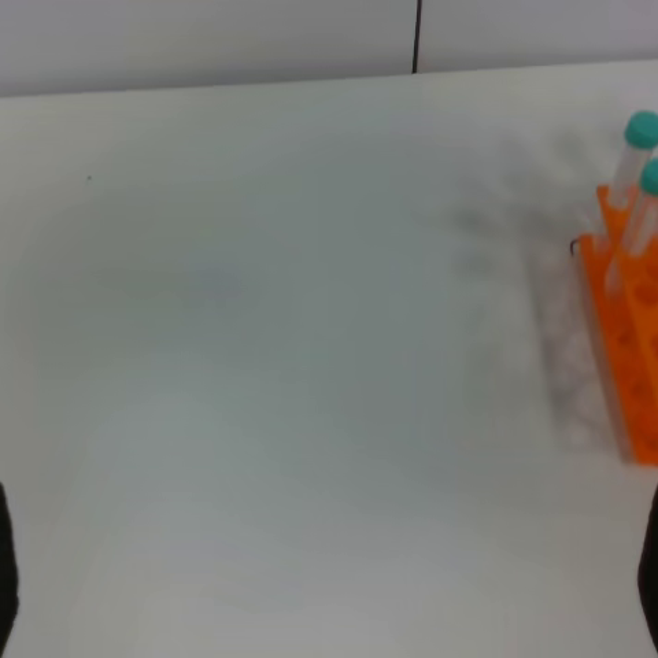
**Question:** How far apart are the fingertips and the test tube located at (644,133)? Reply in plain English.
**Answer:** Around 40.6 centimeters, I'd say.

